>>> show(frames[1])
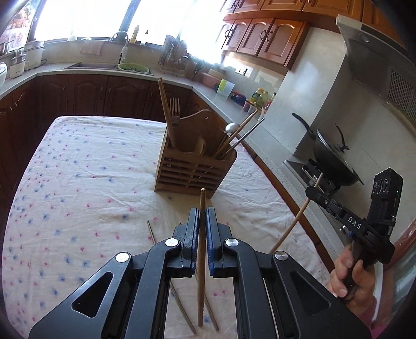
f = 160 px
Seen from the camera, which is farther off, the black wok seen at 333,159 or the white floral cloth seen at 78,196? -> the black wok
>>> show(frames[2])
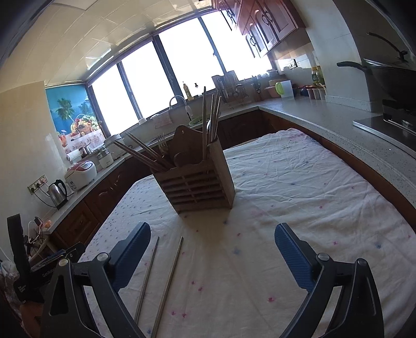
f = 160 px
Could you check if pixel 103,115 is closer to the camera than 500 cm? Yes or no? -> yes
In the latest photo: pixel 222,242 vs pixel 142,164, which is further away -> pixel 142,164
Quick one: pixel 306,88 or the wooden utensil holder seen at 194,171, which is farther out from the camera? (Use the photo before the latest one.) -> pixel 306,88
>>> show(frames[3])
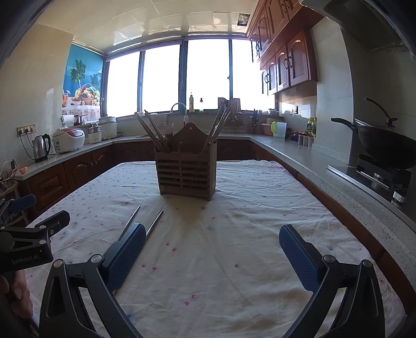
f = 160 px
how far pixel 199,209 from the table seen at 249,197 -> 13.6 cm
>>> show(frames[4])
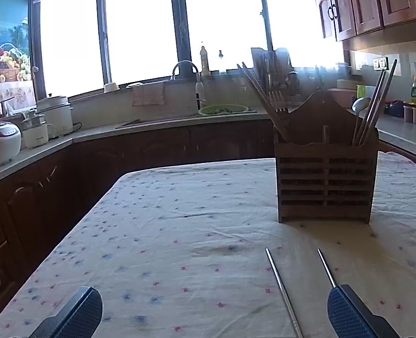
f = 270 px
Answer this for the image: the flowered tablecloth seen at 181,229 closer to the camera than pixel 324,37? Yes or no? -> yes
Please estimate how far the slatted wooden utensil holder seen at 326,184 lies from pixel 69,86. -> 238.1 cm
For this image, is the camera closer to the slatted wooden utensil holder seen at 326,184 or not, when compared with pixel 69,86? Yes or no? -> yes
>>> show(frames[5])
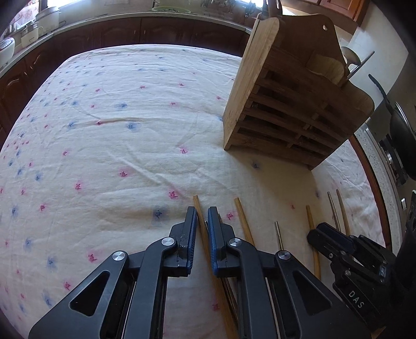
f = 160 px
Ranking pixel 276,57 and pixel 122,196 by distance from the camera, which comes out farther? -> pixel 122,196
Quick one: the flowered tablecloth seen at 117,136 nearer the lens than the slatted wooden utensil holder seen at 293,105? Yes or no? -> no
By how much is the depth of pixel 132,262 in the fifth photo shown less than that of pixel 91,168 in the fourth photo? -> 148.0 cm
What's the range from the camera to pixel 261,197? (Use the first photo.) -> 48.2 cm
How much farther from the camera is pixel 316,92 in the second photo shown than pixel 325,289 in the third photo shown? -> 71.5 cm
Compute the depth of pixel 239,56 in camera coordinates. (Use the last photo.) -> 91.7 cm
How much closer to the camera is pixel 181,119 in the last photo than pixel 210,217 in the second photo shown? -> 14.9 cm
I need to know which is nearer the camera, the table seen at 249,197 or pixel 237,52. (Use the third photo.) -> the table seen at 249,197
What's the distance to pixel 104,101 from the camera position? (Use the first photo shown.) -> 105.4 cm
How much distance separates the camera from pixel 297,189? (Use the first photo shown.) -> 50.4 cm
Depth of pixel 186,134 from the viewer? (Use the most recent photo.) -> 16.9 cm
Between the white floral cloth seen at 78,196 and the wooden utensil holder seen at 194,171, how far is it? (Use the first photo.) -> 24.9 cm
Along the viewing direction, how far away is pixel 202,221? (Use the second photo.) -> 32.3 cm
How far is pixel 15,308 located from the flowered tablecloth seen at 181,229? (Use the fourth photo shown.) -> 25.8 cm
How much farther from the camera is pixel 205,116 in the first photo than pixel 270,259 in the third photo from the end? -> 11.6 cm
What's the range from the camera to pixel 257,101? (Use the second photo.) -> 152.5 cm
